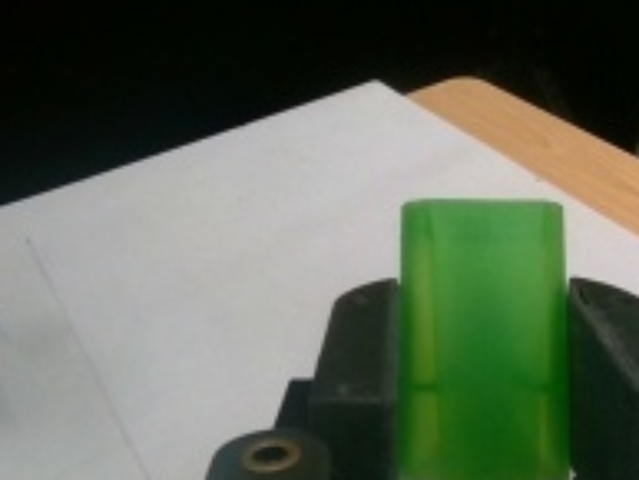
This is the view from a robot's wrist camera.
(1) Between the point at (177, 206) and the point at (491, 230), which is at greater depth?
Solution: The point at (177, 206)
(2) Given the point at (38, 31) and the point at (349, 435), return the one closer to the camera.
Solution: The point at (349, 435)
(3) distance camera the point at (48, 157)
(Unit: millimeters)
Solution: Around 920 millimeters
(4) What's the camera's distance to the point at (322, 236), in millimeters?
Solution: Around 442 millimeters
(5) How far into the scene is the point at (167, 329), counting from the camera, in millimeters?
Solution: Around 391 millimeters
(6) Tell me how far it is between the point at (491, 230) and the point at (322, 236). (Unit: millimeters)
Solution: Around 359 millimeters
